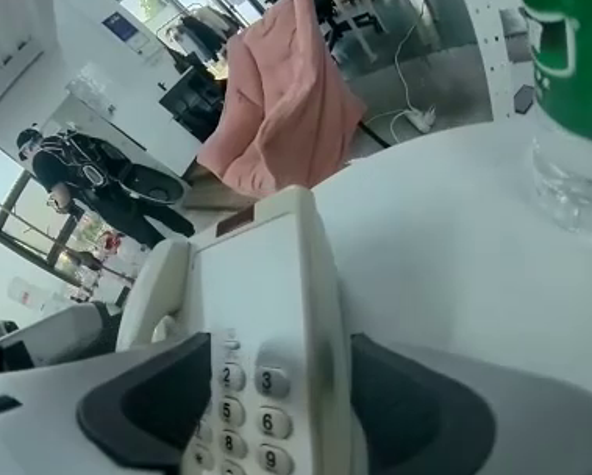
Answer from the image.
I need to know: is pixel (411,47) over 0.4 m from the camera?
Yep
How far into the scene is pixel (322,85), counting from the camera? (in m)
0.67
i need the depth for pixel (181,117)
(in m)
2.42
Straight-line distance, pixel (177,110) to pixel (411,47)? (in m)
2.74
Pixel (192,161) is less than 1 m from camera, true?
Nope
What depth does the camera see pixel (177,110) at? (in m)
2.52
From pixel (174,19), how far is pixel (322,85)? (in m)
3.75
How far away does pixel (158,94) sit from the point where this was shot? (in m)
2.45
